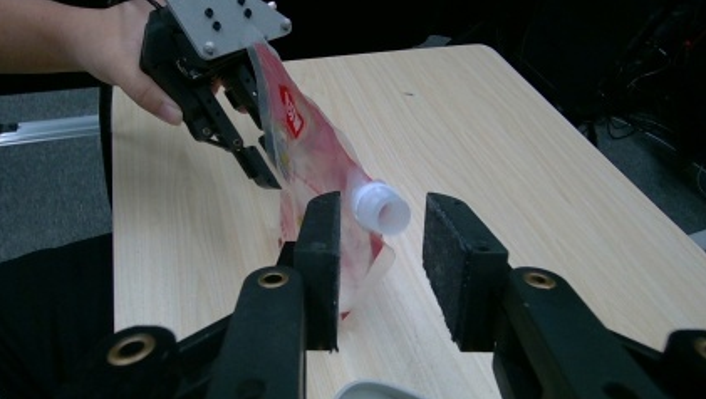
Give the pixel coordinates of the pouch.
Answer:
(321, 166)

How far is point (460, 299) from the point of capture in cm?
7.9

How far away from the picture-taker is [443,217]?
0.299ft

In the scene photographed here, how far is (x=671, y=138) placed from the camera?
1.528 meters

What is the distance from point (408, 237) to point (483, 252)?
0.302 m

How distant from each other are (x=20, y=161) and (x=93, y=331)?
1.105 meters

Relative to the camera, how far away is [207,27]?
19.9cm

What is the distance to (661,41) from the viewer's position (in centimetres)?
144.8

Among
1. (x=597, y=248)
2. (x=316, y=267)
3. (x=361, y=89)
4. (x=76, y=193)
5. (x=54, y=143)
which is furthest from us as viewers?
(x=54, y=143)

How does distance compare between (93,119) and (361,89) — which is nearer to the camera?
(361,89)

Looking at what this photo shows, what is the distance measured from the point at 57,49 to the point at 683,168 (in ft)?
6.465

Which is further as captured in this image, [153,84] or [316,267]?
[153,84]

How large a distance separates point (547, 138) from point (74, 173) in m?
1.283

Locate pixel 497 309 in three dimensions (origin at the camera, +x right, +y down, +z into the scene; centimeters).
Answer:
(3.1, 2.4, 7.8)

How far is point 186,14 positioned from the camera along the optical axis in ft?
0.638

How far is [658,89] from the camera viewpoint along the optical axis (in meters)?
1.574

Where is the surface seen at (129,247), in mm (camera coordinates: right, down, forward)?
(-202, 43, 327)

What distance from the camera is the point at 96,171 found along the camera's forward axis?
1124 millimetres
